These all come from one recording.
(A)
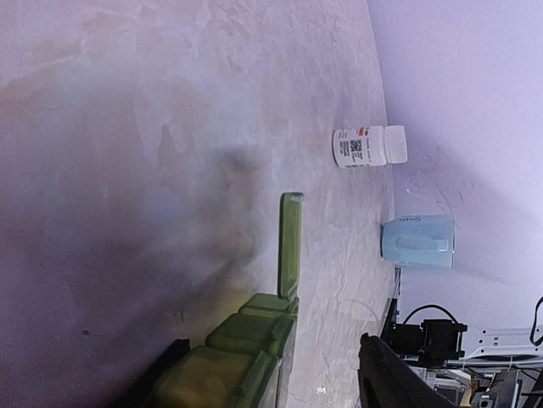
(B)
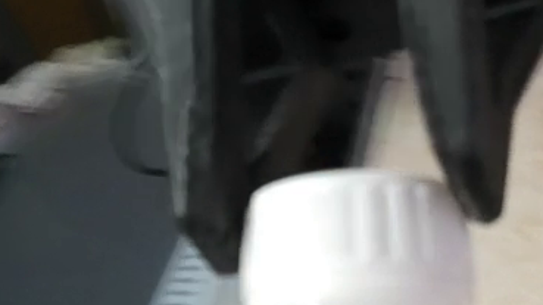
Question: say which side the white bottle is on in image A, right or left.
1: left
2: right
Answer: 2

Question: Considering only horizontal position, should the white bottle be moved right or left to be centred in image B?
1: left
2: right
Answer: 1

